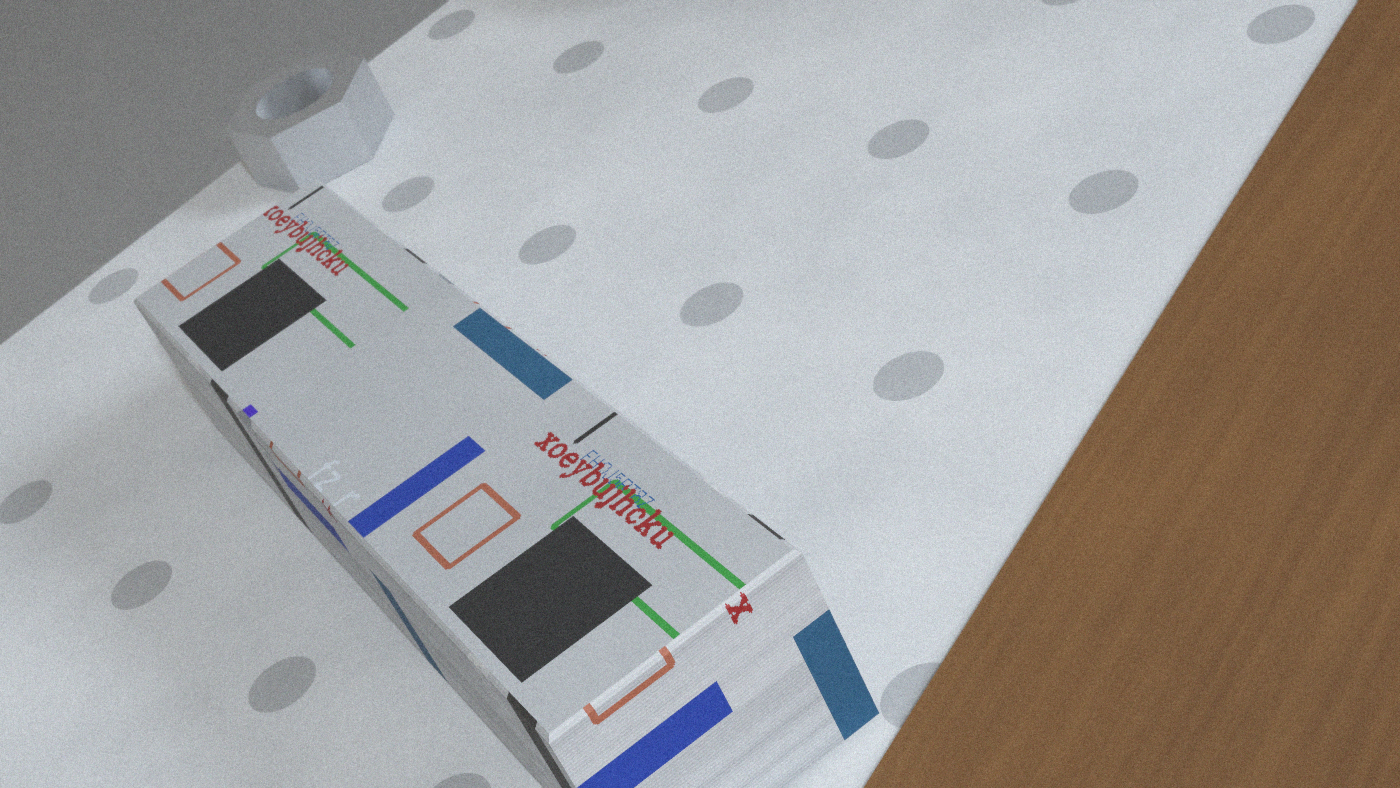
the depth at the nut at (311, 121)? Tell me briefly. Somewhere near 538 mm.
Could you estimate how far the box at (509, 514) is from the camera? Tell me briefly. Around 357 mm.
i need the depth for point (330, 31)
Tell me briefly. Estimated at 2755 mm.
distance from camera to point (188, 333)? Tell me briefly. About 440 mm.
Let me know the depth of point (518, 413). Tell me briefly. Around 377 mm.
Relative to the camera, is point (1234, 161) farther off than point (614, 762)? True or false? true
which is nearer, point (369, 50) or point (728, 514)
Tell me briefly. Looks like point (728, 514).
